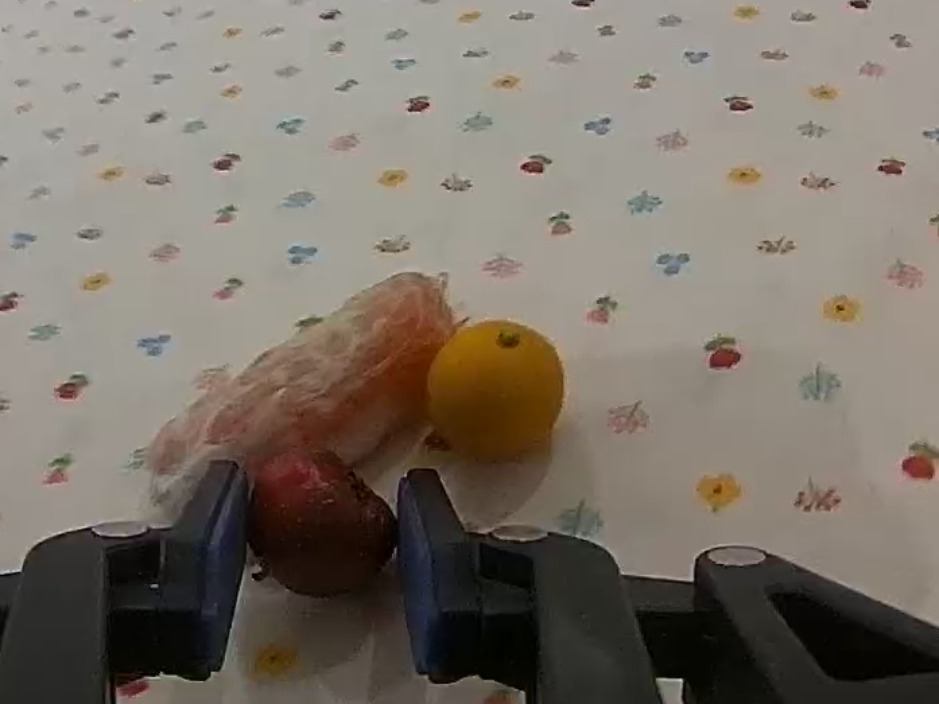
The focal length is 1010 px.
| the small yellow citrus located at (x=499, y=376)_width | 0.9 inches. |
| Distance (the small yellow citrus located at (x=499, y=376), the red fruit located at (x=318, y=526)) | 2.0 inches. |
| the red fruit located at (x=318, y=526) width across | 0.9 inches. |
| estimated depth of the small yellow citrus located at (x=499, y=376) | 6.7 inches. |
